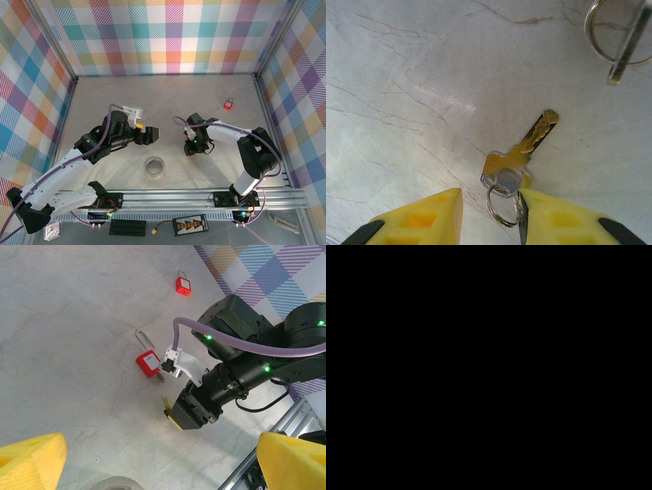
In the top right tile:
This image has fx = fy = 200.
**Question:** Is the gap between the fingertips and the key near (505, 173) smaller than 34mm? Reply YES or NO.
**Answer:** YES.

